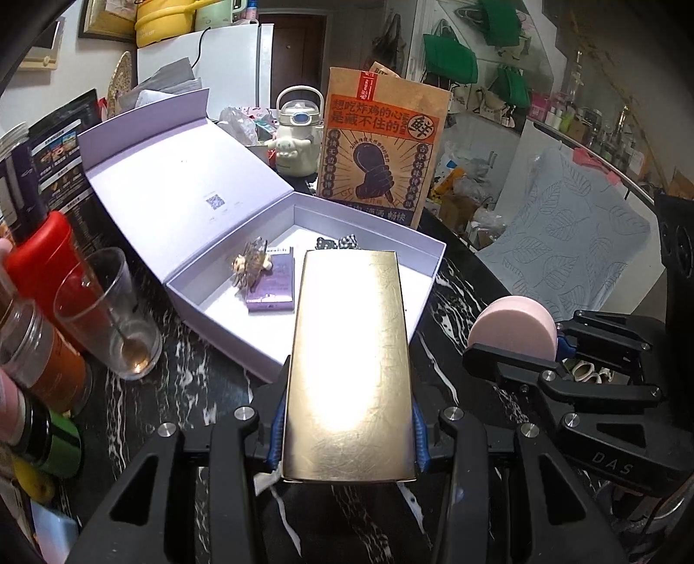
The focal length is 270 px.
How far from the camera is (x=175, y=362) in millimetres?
222

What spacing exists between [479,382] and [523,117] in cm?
265.2

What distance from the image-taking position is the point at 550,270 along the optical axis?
0.623 meters

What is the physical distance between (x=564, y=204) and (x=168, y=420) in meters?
0.983

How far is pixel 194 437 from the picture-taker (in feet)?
0.219

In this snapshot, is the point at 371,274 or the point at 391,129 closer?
the point at 371,274

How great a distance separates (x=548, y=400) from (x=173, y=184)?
38.4 cm

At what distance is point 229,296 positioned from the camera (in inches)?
11.15

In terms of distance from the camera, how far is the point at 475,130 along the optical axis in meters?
1.775

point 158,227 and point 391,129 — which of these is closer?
point 158,227

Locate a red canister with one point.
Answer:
(40, 259)

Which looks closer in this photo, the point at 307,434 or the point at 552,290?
the point at 307,434

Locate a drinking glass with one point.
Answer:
(107, 312)

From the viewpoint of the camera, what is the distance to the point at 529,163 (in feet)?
3.936

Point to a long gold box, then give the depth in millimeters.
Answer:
(350,360), 93 millimeters

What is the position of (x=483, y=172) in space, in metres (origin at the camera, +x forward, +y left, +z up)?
(1.843, -1.146, 1.005)

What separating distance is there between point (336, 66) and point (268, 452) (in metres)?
3.640

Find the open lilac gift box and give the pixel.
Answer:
(216, 312)

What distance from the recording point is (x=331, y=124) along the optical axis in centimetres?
28.1

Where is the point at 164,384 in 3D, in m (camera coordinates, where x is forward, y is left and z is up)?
(0.204, 0.176, -0.088)

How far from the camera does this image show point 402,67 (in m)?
1.456
